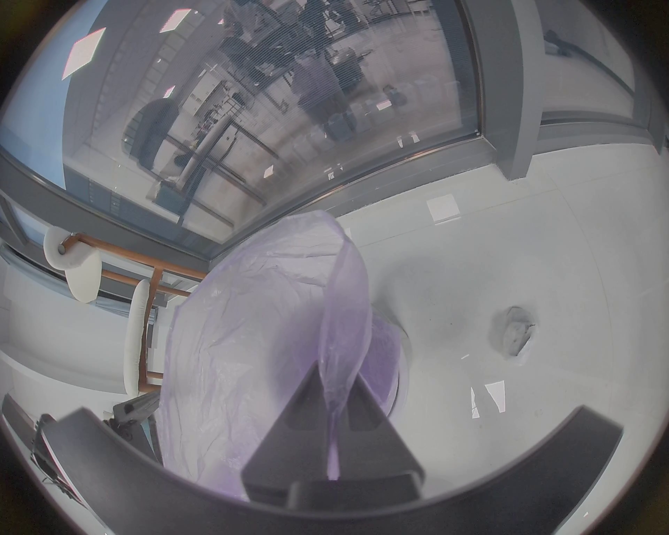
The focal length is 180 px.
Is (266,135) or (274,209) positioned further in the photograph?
(274,209)

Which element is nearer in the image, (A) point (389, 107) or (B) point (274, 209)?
(A) point (389, 107)

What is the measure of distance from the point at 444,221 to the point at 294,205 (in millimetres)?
530

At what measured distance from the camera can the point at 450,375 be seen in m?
0.310

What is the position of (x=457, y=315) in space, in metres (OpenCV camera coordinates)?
(0.274, 0.102, 0.345)

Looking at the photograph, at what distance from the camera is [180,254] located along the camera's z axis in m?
0.814

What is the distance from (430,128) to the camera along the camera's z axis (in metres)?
0.396

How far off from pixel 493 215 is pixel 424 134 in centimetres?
30.0

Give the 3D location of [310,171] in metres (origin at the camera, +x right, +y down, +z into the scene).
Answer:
(-0.082, -0.333, 0.568)

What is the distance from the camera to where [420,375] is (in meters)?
0.343

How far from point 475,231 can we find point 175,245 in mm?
1298

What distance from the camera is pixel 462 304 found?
1.134ft

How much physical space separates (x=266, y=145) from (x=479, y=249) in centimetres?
65.3

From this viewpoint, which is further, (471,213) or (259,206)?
(259,206)

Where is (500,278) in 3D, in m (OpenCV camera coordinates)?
(0.373, 0.022, 0.313)

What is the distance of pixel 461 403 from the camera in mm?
274

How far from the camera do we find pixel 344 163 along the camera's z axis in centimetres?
53.8

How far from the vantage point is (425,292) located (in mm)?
398

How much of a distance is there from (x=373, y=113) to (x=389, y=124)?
0.058 meters

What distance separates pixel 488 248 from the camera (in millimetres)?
344

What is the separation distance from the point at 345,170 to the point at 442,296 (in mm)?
487
